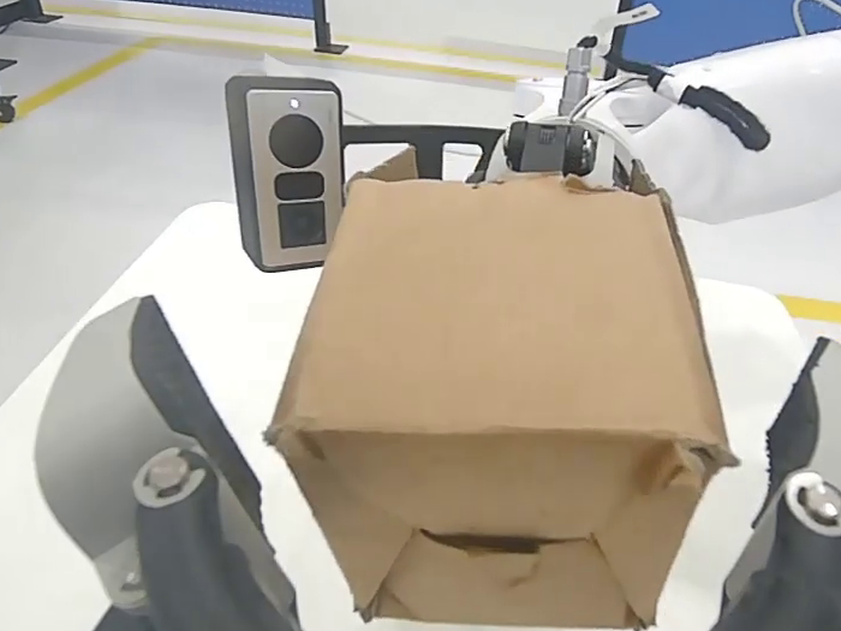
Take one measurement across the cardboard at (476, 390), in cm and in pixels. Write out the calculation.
Actual size: about 7.0 cm
Endpoints: (286, 379), (720, 406)
Apparent size = sqrt((720 - 286)^2 + (406 - 379)^2) = 435 px
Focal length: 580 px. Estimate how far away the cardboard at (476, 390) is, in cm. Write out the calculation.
Depth = focal length * actual size / apparent size = 580 * 7.0 / 435 = 9.3 cm
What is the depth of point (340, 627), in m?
0.282
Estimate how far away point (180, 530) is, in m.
0.070
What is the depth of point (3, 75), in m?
2.172
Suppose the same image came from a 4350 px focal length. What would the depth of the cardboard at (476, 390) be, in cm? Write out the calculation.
Depth = focal length * actual size / apparent size = 4350 * 7.0 / 435 = 70.0 cm
